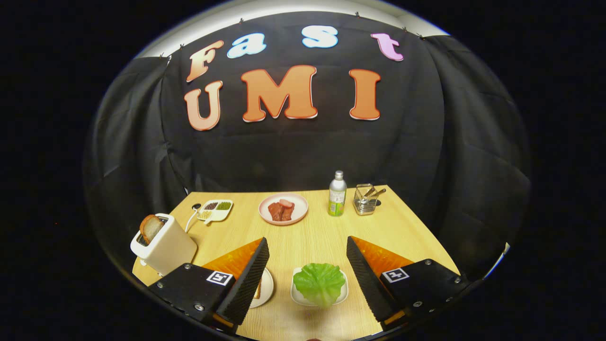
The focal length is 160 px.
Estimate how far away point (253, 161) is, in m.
0.80
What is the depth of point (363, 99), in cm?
62.6
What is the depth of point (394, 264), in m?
0.08
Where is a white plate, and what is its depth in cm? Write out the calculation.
Position in the image: (291, 197)
Edge pixels: (258, 209), (307, 209)
Size in the image = 307 − 258 = 49 px
Actual size ≈ 21.1 cm
Distance from the camera = focal length × actual size / size in the image = 160 × 21.1 / 49 = 68.9 cm
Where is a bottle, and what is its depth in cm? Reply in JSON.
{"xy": [337, 187], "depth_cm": 52.6}
